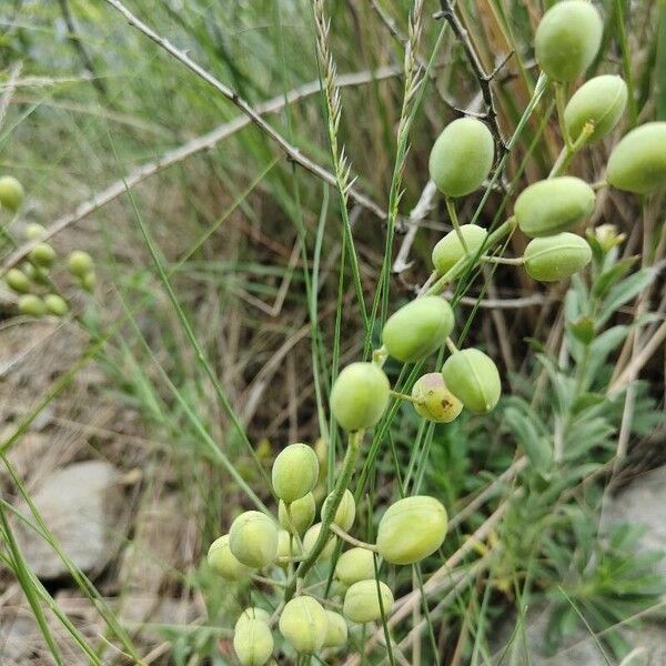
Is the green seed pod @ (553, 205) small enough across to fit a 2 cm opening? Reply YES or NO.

YES

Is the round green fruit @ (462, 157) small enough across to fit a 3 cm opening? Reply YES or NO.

YES

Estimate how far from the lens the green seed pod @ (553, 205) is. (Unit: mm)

Roughly 177 mm from the viewpoint.

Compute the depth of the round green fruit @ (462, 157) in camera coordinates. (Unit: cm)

18.8 cm from the camera.

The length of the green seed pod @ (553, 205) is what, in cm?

I'd put the green seed pod @ (553, 205) at 1.4 cm.

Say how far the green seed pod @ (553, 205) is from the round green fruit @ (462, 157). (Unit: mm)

Roughly 20 mm in a straight line.

